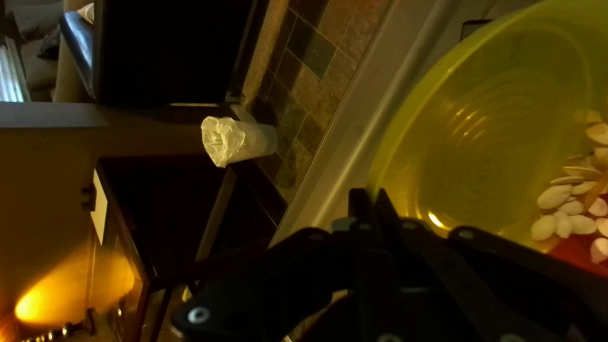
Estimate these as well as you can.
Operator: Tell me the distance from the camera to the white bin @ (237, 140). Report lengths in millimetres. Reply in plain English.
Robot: Roughly 1653 mm.
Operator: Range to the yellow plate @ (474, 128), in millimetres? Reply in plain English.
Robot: Approximately 188 mm.
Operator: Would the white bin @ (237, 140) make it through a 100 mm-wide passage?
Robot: nope
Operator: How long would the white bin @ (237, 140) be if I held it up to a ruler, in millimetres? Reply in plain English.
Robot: It comes to about 382 mm.
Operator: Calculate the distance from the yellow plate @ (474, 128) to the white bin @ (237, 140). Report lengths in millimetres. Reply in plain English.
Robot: Looks like 1529 mm.
